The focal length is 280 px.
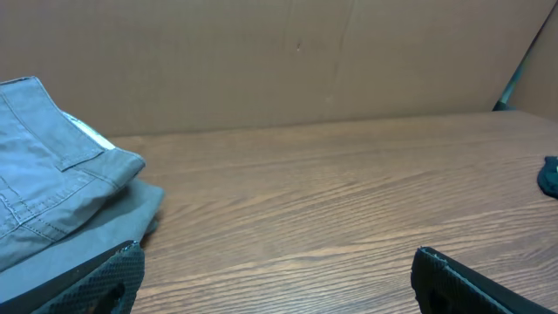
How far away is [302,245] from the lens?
1.114ft

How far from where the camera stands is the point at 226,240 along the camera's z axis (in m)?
0.340

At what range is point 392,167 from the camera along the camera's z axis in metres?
0.522

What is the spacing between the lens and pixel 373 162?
535 mm

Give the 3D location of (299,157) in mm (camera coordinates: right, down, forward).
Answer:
(37, -1, 535)

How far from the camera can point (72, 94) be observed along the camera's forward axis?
50.0 cm

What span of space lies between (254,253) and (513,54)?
964 mm

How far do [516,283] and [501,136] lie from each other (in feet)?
1.704

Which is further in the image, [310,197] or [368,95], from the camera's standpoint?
[368,95]

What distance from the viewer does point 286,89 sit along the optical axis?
0.621m

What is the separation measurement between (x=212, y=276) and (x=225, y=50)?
0.409 meters

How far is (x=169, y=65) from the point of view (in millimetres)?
522

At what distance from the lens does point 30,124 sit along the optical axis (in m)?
0.309

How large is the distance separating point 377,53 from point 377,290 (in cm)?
53.5

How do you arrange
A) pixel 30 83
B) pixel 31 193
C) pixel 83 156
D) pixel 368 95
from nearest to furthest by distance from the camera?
pixel 31 193 → pixel 83 156 → pixel 30 83 → pixel 368 95

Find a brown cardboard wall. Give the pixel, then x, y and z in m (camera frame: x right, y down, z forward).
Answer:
[261,52], at (-0.037, -0.208, 0.561)

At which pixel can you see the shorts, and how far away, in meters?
(63, 183), 0.255 meters

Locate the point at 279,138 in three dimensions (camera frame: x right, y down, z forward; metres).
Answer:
(-0.001, -0.042, 0.606)

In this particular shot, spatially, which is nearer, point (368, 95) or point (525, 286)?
point (525, 286)
